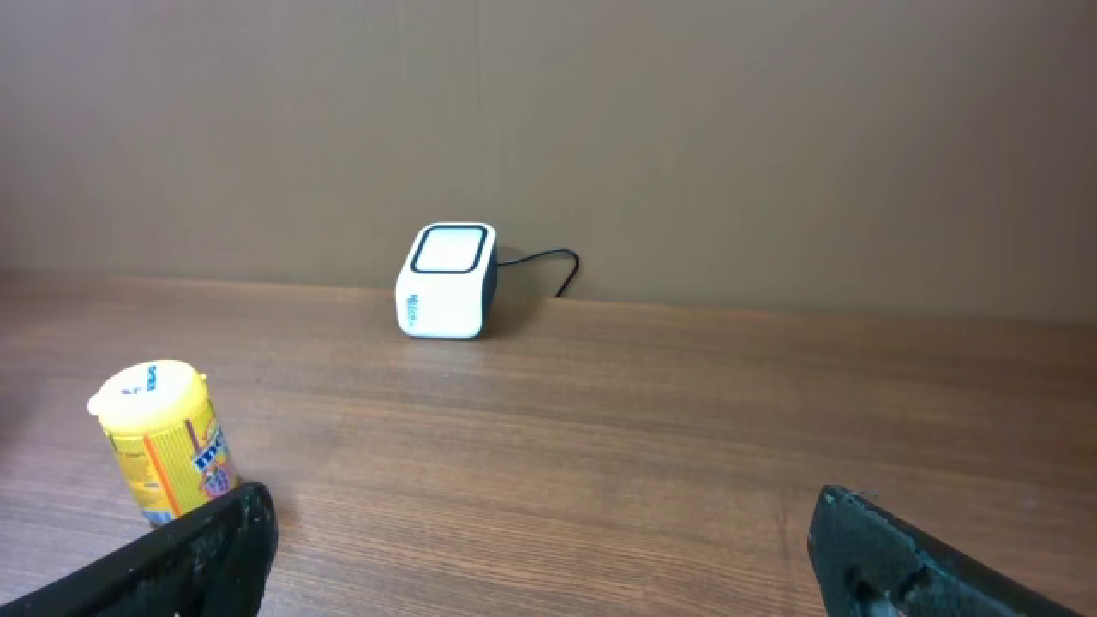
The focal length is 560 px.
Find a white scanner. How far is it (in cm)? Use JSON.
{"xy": [448, 275], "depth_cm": 55.7}
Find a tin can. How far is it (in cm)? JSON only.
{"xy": [149, 405], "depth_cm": 31.5}
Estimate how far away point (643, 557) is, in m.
0.317
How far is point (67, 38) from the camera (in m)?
0.661
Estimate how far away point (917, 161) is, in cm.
53.9
